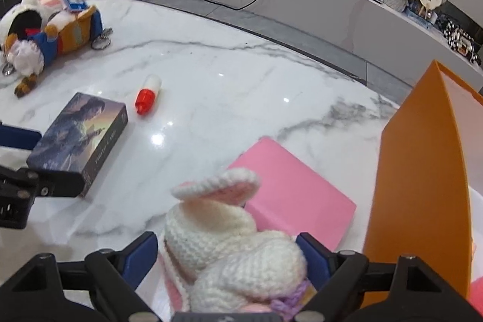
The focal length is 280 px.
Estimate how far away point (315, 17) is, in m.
1.16
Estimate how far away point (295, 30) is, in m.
1.24
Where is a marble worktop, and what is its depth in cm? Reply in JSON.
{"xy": [251, 75], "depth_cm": 32.5}
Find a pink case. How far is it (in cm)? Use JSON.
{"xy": [292, 192], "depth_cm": 21.7}
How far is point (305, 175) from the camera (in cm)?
23.1
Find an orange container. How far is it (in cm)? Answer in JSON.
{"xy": [420, 181], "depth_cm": 17.6}
